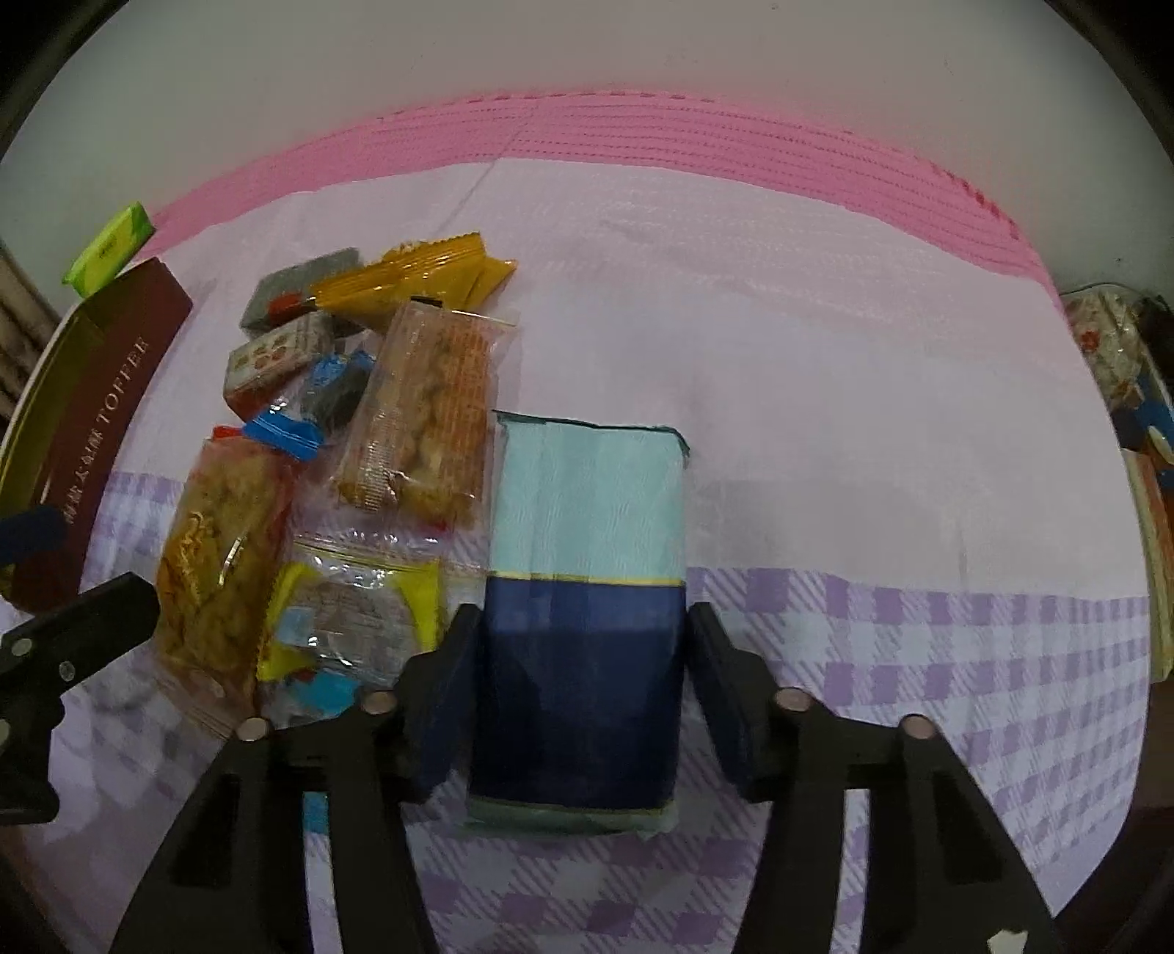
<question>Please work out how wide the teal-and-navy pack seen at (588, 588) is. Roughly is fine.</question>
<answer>Roughly 5 cm.</answer>
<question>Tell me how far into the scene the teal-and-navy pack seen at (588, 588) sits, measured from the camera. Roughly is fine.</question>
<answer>Around 11 cm.</answer>
